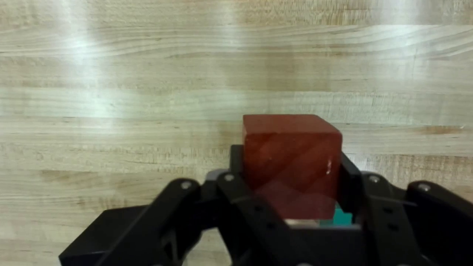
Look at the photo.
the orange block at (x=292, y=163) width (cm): 5
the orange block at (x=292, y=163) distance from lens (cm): 14
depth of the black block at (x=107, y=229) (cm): 22
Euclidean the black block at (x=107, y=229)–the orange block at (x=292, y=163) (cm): 17
